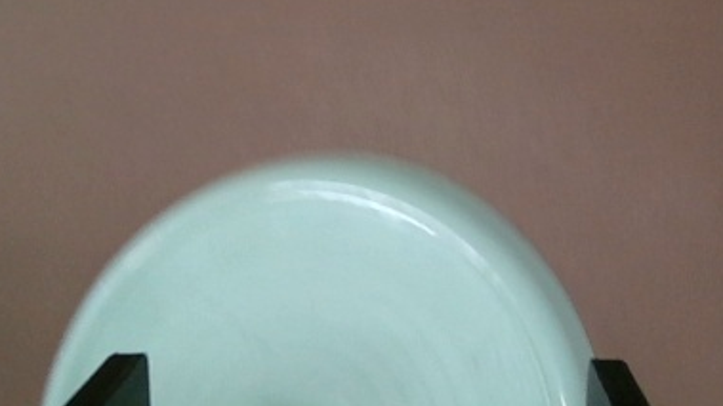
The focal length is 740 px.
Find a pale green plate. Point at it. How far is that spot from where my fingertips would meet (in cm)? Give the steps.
Where the fingertips would meet: at (369, 373), depth ≈ 16.4 cm
Pale green plate: at (369, 353), depth ≈ 21.3 cm
Ahead = object depth − fingertip depth = 21.3 − 16.4 = 4.9 cm
Right of the fingertips ≈ -0.3 cm
Down from the fingertips ≈ 1.3 cm
Distance = √(ahead² + right² + down²) = √(4.9² + (-0.3)² + 1.3²) = 5.1 cm
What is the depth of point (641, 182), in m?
0.24
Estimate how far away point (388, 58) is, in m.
0.26
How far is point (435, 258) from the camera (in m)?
0.22
